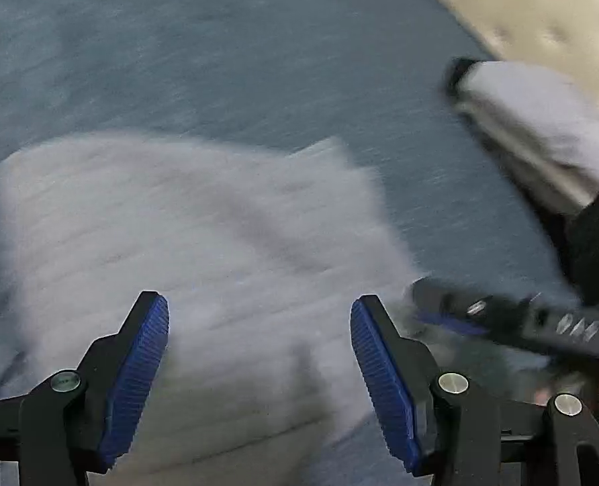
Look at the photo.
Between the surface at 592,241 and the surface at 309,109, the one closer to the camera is the surface at 592,241.
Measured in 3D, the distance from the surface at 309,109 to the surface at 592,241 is 32.7cm.
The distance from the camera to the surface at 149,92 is 34.6cm.
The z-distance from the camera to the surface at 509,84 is 51.7cm.
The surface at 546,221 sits 53.3cm from the camera.
